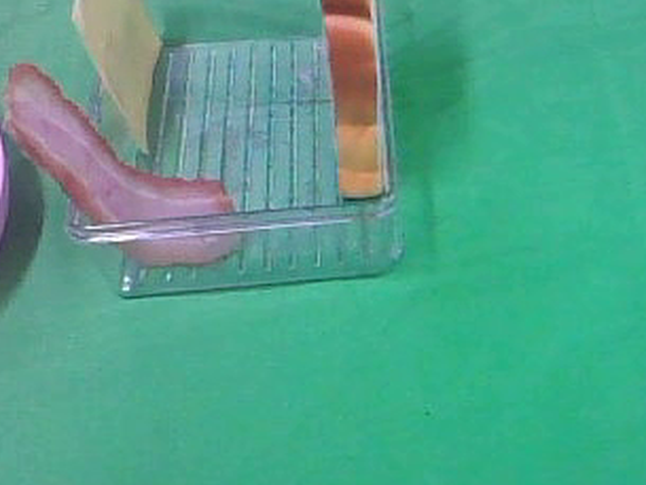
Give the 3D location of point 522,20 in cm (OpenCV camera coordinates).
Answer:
(10.7, -12.0, 57.1)

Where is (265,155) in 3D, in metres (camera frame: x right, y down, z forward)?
(-0.027, -0.042, 0.520)

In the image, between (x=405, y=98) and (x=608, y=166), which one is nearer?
(x=608, y=166)

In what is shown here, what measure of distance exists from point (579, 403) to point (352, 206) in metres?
0.125

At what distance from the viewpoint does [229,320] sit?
45.4cm

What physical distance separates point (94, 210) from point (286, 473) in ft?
0.454

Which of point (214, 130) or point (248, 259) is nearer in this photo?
point (248, 259)

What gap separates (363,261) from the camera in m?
0.464

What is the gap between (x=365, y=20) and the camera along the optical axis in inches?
16.64

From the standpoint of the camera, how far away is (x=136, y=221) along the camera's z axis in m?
0.461

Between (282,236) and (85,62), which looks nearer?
(282,236)

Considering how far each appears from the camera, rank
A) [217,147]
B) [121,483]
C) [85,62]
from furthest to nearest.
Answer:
[85,62] → [217,147] → [121,483]

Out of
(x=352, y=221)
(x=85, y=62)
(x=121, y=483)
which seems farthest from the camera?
(x=85, y=62)

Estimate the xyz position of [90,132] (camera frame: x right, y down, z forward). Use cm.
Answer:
(-9.6, -4.5, 46.1)

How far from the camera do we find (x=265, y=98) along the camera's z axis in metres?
0.550

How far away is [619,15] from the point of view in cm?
56.5

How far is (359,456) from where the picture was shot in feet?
1.318

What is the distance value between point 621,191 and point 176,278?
20.4 centimetres

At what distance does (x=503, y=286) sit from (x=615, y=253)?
5.3 centimetres

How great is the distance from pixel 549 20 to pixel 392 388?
250 millimetres

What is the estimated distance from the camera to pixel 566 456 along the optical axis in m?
0.389

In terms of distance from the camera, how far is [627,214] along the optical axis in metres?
0.467

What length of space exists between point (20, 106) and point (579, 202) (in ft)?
0.780
